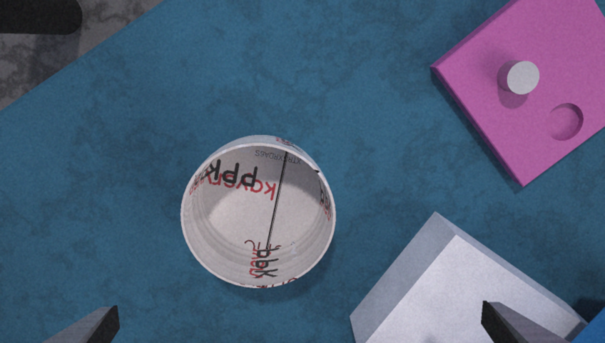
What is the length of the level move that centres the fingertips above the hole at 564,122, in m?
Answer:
0.124
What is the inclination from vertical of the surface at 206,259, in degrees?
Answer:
2
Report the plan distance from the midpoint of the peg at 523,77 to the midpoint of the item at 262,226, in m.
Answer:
0.120
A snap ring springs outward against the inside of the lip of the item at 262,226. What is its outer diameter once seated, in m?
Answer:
0.059
